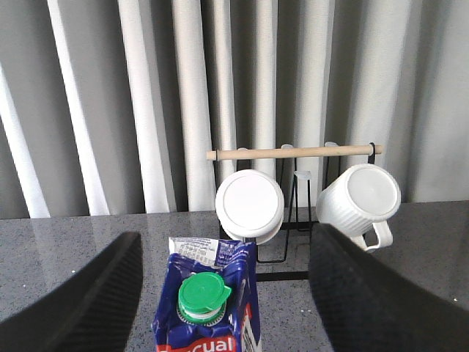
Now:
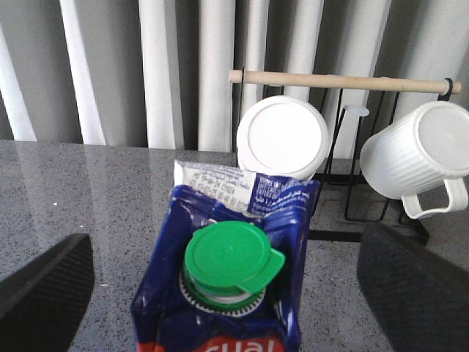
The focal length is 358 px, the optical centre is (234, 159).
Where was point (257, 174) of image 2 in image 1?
[219, 240]
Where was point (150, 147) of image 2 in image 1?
[148, 212]
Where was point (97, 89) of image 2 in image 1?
[101, 170]
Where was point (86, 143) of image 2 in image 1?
[92, 214]
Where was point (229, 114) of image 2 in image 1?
[211, 179]
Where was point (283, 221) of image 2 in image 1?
[234, 269]
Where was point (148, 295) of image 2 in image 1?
[160, 319]
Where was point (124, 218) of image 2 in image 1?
hidden
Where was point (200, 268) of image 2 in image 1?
[187, 300]
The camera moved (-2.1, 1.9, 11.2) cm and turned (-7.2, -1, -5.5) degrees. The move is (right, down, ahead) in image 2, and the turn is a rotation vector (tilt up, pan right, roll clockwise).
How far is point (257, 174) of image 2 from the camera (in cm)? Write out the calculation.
Same point in image 1: (219, 240)
Lens distortion: small
Without the rotation = (219, 240) rotated by (7.2, 1, 5.5) degrees = (220, 192)
Shift in x = 220 - 257 = -37 px
Pixels from centre = 220 - 234 = -14 px
Depth = (focal length * move right - pixels from centre * move ahead) / shift = (358 * (-2.1) - (-14) * 11.2) / (-37) = (-751.8 - (-156.8)) / (-37) = -595 / (-37) = 16.1 cm
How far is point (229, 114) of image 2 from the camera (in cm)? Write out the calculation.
Same point in image 1: (211, 179)
Lens distortion: small
Without the rotation = (211, 179) rotated by (7.2, 1, 5.5) degrees = (218, 132)
Shift in y = 132 - 114 = 18 px
Pixels from centre = 132 - 159 = -27 px
Depth = (focal length * move down - pixels from centre * move ahead) / shift = (358 * 1.9 - (-27) * 11.2) / 18 = (680.2 - (-302.4)) / 18 = 982.6 / 18 = 54.6 cm
